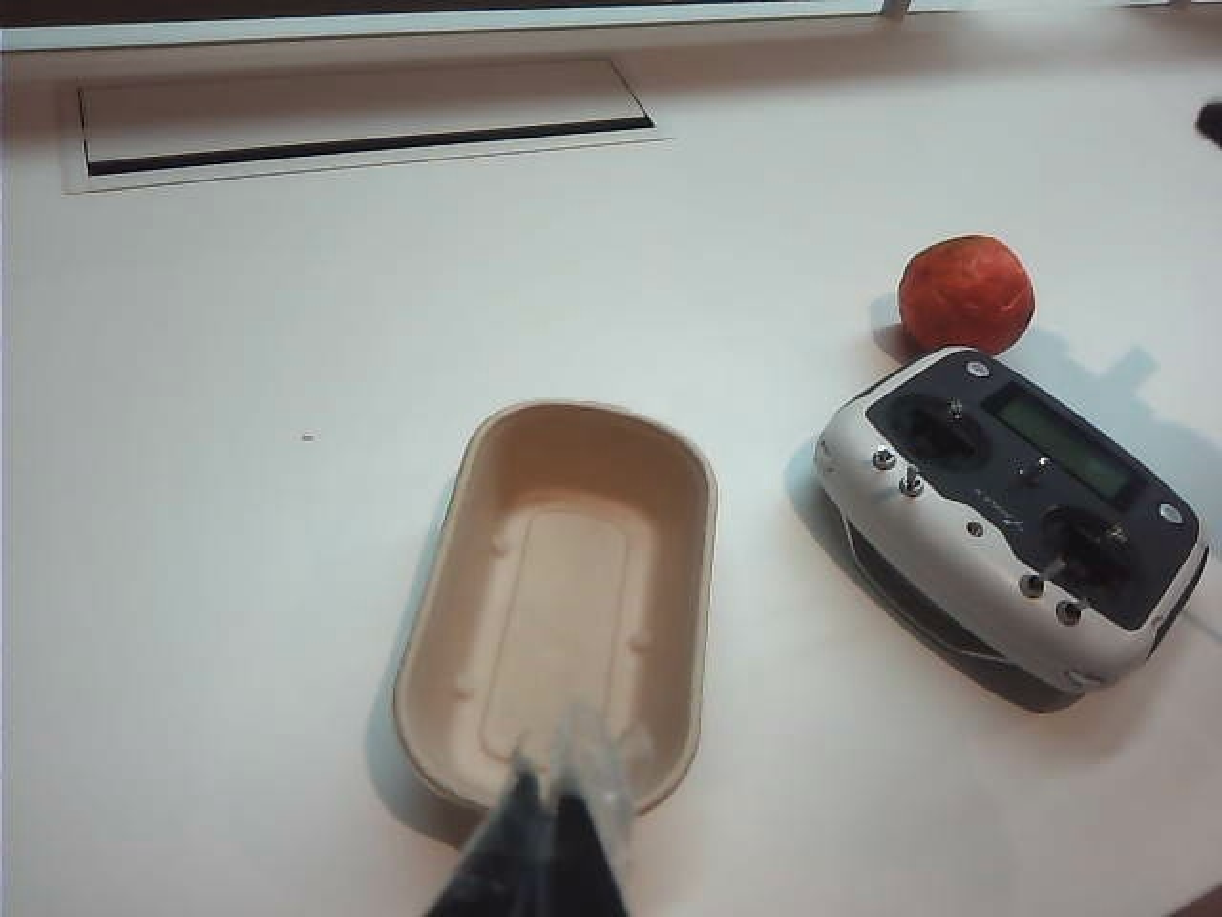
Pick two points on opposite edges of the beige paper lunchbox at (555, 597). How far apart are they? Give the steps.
Actual span ≈ 15.9 cm
Edges: (542, 766), (570, 404)
Span in pixels = sqrt((570 - 542)^2 + (766 - 404)^2) = 363 px
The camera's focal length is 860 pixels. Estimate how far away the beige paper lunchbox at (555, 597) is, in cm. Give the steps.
Distance from the camera = focal length * actual span / span in pixels = 860 * 15.9 / 363 = 37.7 cm
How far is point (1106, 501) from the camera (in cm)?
42.3
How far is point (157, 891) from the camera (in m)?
0.302
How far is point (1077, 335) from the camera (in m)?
0.582
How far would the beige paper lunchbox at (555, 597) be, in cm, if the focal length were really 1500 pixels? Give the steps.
Distance from the camera = focal length * actual span / span in pixels = 1500 * 15.9 / 363 = 65.7 cm
